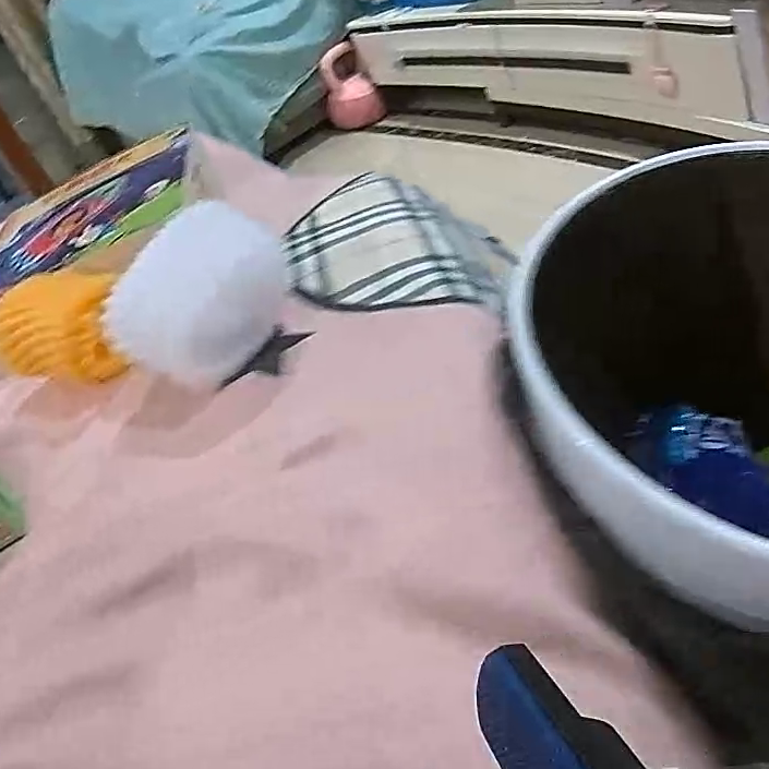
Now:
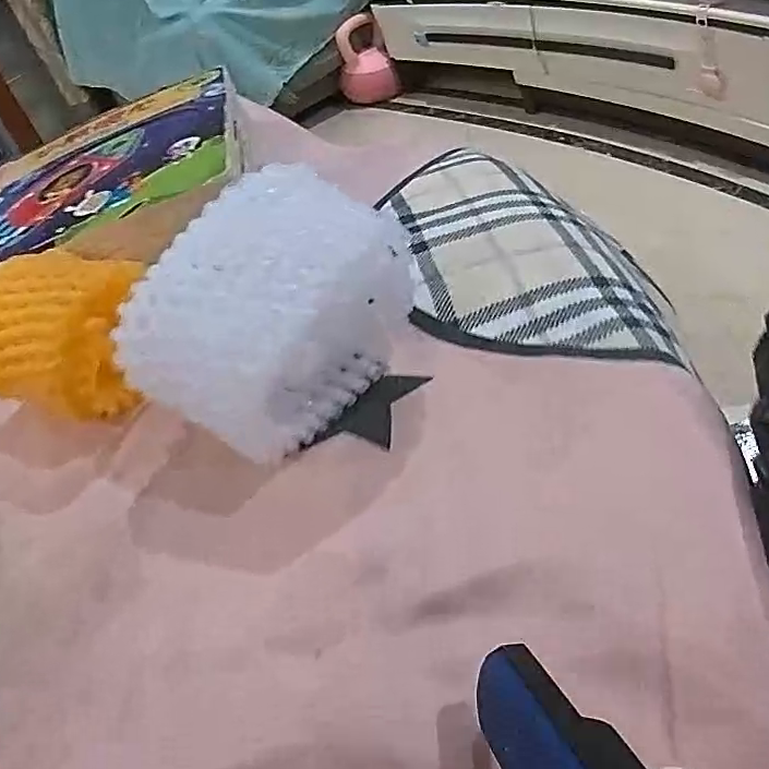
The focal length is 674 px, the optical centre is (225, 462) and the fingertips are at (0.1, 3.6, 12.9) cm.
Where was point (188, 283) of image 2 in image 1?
[148, 283]
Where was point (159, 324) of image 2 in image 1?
[131, 310]
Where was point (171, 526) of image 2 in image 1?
[146, 441]
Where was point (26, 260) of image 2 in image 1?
[42, 278]
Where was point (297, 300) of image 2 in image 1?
[219, 290]
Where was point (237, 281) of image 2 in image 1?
[180, 281]
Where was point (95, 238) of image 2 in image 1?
[93, 260]
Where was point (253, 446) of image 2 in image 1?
[196, 384]
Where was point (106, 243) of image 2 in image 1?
[100, 263]
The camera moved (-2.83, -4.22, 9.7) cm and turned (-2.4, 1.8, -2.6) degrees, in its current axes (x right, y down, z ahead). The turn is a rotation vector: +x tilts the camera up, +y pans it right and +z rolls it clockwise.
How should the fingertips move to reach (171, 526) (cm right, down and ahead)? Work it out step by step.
Same point in image 1: (146, 441)
Lens distortion: small
Corrected for the turn = (146, 441) rotated by (2.4, -1.8, 2.6) degrees = (126, 408)
Shift in y = 408 - 526 = -118 px
Pixels from centre = 408 - 462 = -54 px
Depth = (focal length · move down - pixels from centre · move ahead) / shift = (674 · (-4.22) - (-54) · 9.7) / (-118) = (-2844.28 - (-523.8)) / (-118) = -2320.48 / (-118) = 19.7 cm
Right of the camera = (x - centre x) · depth / focal length = (171 - 225) · 19.7 / 674 = -1.6 cm
Down from the camera = (y - centre y) · depth / focal length = (526 - 462) · 19.7 / 674 = 1.9 cm
From the fingertips = (right, down, depth) - fingertips = (-1.6, 1.9, 19.7) - (0.1, 3.6, 12.9) = (-1.7, -1.7, 6.8) cm
If I closed now, would that point be between the fingertips? no
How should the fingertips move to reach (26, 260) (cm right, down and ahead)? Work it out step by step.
Same point in image 1: (42, 278)
Lens distortion: too large to triangulate
Depth by eye ≈ 23.6 cm
Right of the camera ≈ -7.4 cm
Down from the camera ≈ -7.6 cm
From the fingertips = (right, down, depth) - fingertips = (-7.4, -7.6, 23.6) - (0.1, 3.6, 12.9) = (-7.5, -11.2, 10.7) cm
If I closed now, would that point be between the fingertips? no
